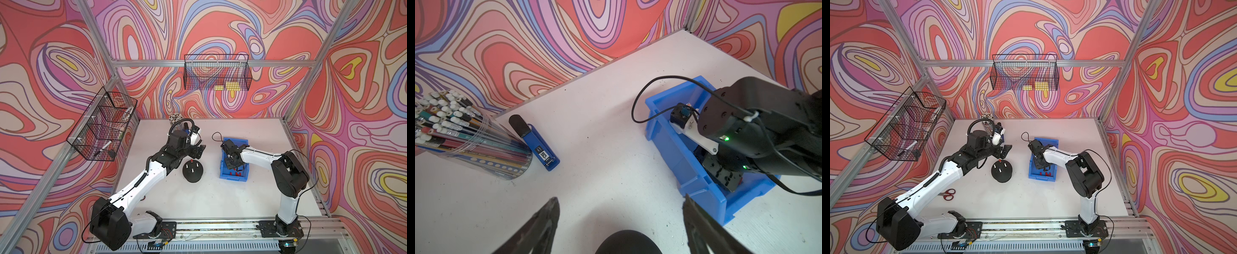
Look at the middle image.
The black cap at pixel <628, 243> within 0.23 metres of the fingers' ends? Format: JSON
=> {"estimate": true}
